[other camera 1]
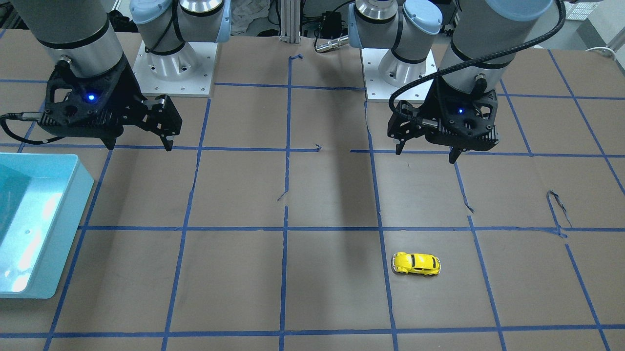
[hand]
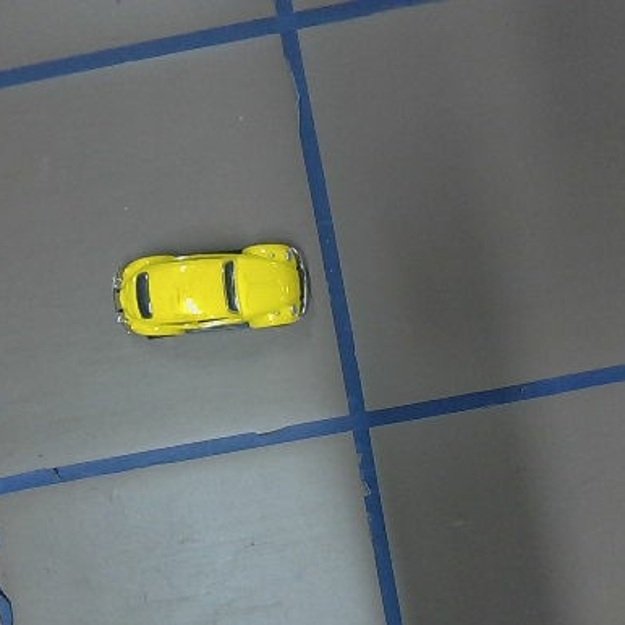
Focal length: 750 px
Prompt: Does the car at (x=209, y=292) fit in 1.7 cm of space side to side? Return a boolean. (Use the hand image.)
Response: False

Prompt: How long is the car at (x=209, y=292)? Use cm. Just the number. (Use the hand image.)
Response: 11.3

